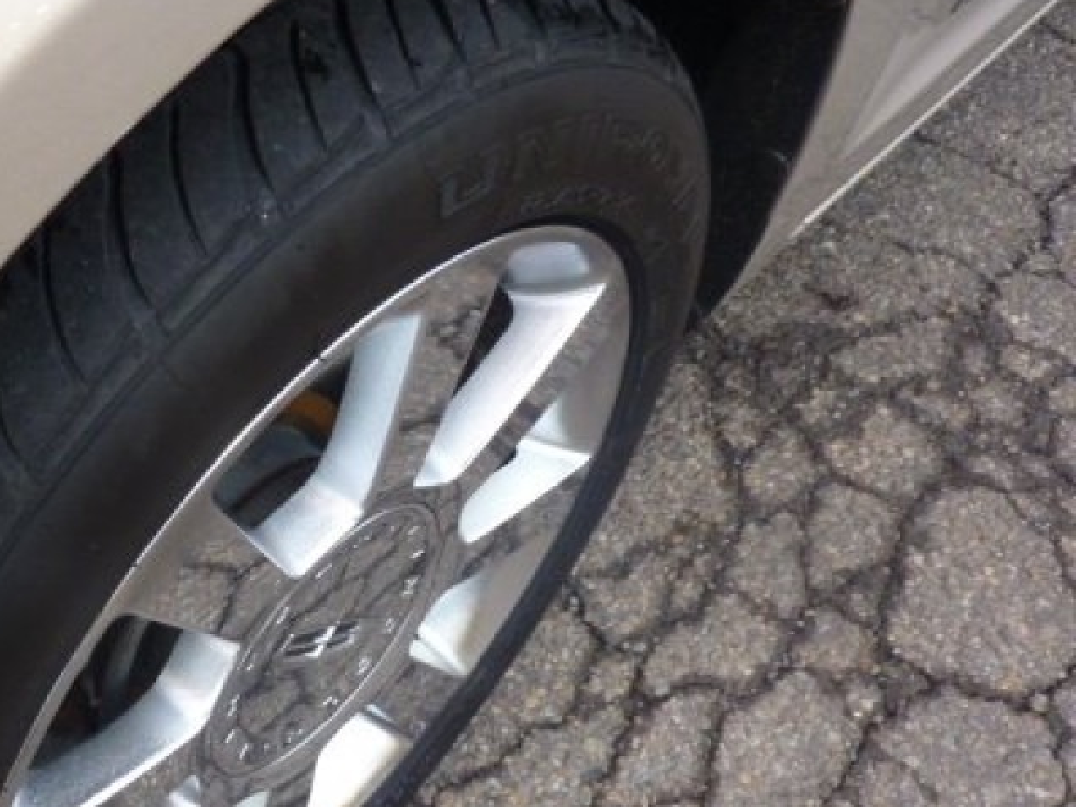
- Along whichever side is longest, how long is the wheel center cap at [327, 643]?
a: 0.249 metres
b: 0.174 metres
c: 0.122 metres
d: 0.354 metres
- b
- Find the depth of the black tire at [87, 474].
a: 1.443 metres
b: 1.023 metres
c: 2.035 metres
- b
